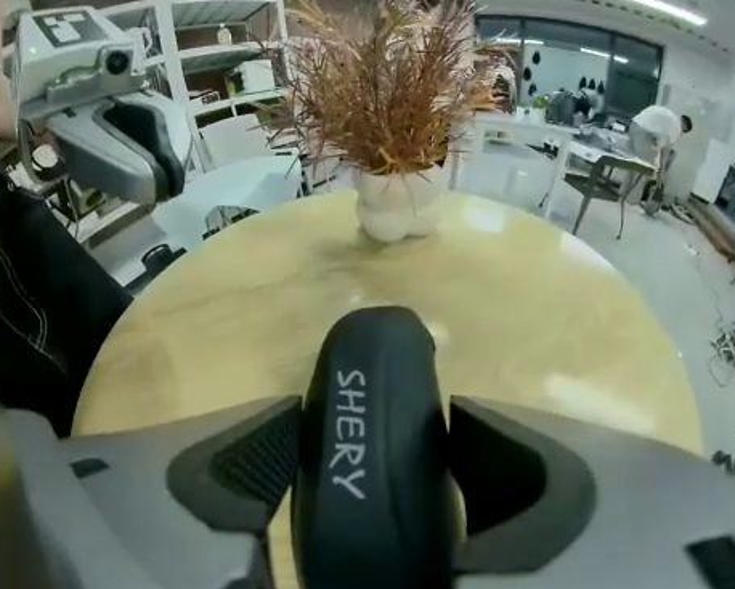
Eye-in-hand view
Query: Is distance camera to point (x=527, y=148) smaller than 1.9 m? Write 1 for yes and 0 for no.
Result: 1
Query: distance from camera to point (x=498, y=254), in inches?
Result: 9.3 in
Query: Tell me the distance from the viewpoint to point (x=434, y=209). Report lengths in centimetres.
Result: 24.6 cm
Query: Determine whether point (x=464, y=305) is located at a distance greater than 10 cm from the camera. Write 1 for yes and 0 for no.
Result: 1
